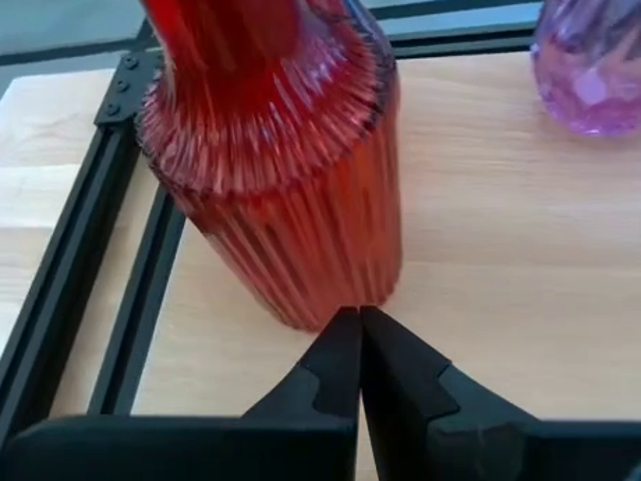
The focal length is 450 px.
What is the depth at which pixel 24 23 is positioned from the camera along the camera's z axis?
203.2cm

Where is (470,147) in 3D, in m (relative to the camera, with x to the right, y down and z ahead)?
(0.063, -0.039, 0.191)

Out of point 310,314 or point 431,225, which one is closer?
point 310,314

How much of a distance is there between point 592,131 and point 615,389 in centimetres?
9.6

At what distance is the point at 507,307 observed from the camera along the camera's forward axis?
0.518 ft

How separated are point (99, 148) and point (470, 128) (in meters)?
0.21

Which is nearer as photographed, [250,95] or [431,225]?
[250,95]

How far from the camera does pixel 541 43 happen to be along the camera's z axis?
0.17 meters

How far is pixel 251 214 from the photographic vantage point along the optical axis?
0.10m

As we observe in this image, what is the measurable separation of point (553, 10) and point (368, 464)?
166mm

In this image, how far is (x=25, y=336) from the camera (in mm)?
215

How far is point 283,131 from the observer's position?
0.09m

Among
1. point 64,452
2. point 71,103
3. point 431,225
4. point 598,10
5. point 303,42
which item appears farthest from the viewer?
point 71,103

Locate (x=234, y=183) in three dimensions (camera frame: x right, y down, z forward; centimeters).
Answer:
(-1.8, -1.2, 9.2)

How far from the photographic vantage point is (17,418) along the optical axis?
19.6cm

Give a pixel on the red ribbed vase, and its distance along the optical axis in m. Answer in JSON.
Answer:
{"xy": [275, 186], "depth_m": 0.091}

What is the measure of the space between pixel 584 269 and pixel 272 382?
11.7 centimetres

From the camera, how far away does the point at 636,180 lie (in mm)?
170

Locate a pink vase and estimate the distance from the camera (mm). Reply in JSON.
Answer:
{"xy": [637, 53], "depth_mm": 143}
